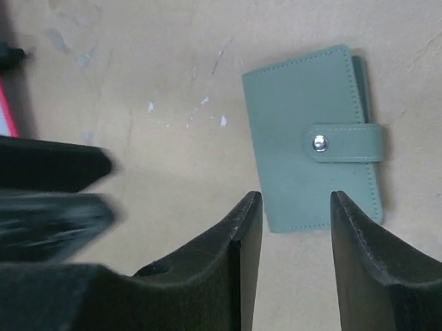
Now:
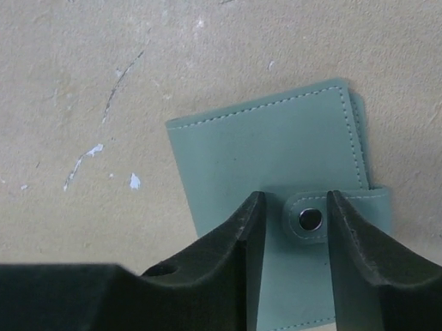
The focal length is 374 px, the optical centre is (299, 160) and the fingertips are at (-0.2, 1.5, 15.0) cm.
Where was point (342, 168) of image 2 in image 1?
[345, 108]
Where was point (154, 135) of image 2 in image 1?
[235, 90]
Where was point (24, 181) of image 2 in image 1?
[168, 122]
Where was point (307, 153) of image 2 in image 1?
[321, 94]
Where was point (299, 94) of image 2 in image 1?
[317, 55]
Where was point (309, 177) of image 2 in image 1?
[323, 114]
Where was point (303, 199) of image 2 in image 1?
[317, 129]
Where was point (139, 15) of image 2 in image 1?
[232, 17]
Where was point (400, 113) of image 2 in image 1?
[388, 65]
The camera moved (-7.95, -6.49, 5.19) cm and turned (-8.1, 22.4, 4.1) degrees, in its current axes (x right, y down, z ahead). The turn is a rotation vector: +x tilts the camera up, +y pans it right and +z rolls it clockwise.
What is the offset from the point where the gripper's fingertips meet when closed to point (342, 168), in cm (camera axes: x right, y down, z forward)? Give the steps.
Match in image 1: (345, 108)
Lens distortion: small
With the camera's turn undone = (345, 108) rotated by (8.1, -22.4, -4.1) degrees = (189, 52)
Shift in x = 189 - 342 = -153 px
Pixels from centre = 189 - 299 = -110 px
Depth = (focal length × move right - pixels from centre × move ahead) / shift = (374 × (-7.95) - (-110) × 5.19) / (-153) = (-2973.3 - (-570.9)) / (-153) = -2402.4 / (-153) = 15.7 cm
Right of the camera = (x - centre x) × depth / focal length = (342 - 299) × 15.7 / 374 = 1.8 cm
Down from the camera = (y - centre y) × depth / focal length = (168 - 160) × 15.7 / 374 = 0.3 cm
From the fingertips = (right, down, depth) - fingertips = (1.8, 0.3, 15.7) - (-0.2, 1.5, 15.0) = (2.0, -1.2, 0.7) cm
Is that point where the fingertips would close? maybe
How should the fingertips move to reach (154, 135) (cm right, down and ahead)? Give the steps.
Match in image 1: (235, 90)
Lens distortion: small
With the camera's turn undone = (235, 90) rotated by (8.1, -22.4, -4.1) degrees = (49, 27)
Shift in y = 27 - 135 = -108 px
Pixels from centre = 27 - 160 = -133 px
Depth = (focal length × move down - pixels from centre × move ahead) / shift = (374 × (-6.49) - (-133) × 5.19) / (-108) = (-2427.26 - (-690.27)) / (-108) = -1736.99 / (-108) = 16.1 cm
Right of the camera = (x - centre x) × depth / focal length = (154 - 299) × 16.1 / 374 = -6.2 cm
Down from the camera = (y - centre y) × depth / focal length = (135 - 160) × 16.1 / 374 = -1.1 cm
From the fingertips = (right, down, depth) - fingertips = (-6.2, -1.1, 16.1) - (-0.2, 1.5, 15.0) = (-6.0, -2.6, 1.1) cm
Is that point where the fingertips would close? no
